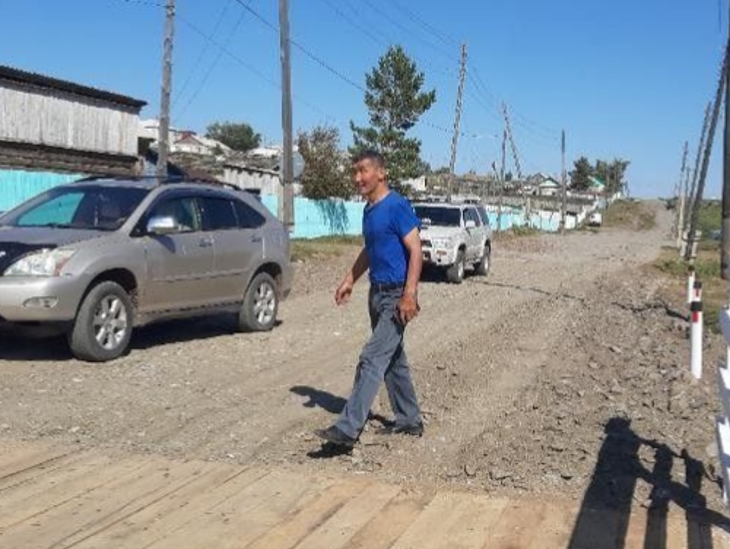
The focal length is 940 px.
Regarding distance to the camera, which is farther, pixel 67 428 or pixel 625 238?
pixel 625 238

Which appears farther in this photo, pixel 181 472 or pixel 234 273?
pixel 234 273

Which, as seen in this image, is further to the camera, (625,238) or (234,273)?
(625,238)

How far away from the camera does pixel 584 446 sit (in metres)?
6.00

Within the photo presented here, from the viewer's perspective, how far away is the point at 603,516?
4668mm

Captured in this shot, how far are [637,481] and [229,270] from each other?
594 cm

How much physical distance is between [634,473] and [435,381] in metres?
3.04

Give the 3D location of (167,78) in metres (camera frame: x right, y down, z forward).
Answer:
(-4.93, -4.92, 23.76)

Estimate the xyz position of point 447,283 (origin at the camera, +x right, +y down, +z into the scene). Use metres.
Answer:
(1.69, 0.19, 19.11)

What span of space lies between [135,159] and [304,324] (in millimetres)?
19775

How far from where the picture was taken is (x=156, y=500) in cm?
486

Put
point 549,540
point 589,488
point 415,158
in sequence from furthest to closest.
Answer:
point 415,158 > point 589,488 > point 549,540

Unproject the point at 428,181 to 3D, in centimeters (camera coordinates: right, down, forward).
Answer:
(520, -757, 7637)

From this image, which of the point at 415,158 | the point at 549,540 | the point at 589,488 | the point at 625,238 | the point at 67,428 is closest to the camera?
the point at 549,540

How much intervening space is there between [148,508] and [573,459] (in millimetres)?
2504

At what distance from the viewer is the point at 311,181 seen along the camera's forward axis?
3927 cm

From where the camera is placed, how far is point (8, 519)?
4.54 m

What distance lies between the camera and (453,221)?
2002 cm

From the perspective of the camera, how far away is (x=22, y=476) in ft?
17.1

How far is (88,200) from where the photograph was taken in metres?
9.49

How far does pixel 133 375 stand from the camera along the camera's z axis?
26.8 feet

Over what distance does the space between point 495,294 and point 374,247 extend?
11444 millimetres

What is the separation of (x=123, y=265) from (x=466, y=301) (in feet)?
26.0
